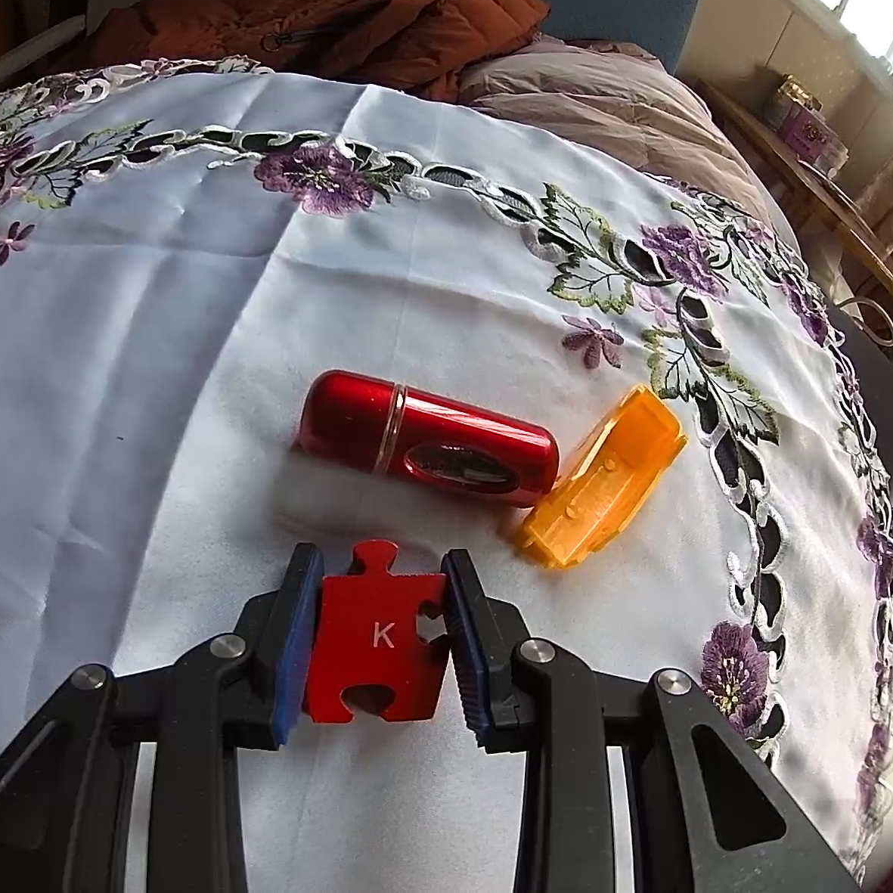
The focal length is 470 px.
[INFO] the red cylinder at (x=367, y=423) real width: 2.3 cm
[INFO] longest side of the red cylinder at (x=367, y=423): 7.0 cm
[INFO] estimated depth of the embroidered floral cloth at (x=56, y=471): 11.6 cm
